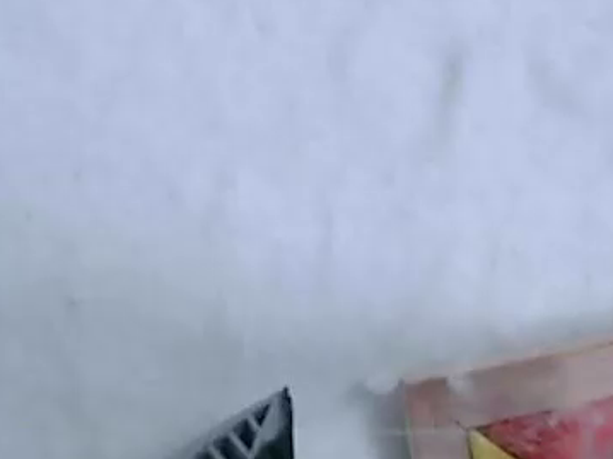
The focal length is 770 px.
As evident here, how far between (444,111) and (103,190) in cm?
6.0

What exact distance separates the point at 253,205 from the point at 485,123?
43mm

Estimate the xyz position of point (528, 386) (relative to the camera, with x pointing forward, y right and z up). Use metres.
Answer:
(0.126, 0.037, -0.026)

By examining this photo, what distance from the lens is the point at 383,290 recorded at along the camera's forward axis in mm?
134

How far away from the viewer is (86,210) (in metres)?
0.132

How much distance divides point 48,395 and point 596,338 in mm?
95

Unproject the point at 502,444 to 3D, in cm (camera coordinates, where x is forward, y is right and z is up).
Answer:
(12.6, 3.3, -3.6)

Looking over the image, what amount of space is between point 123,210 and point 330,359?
43 millimetres

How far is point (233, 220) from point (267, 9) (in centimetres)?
3.6

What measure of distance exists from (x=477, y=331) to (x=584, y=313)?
0.020 metres

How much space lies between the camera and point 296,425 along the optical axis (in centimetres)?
13.2

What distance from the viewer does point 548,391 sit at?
0.126m

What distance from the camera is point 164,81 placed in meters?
0.133

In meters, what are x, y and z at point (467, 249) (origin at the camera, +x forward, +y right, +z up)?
(0.135, 0.028, -0.004)

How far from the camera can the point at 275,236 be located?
0.436 feet

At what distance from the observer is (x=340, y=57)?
13.5 cm

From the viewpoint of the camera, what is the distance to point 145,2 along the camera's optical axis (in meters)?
0.133

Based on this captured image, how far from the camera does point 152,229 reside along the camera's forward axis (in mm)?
132
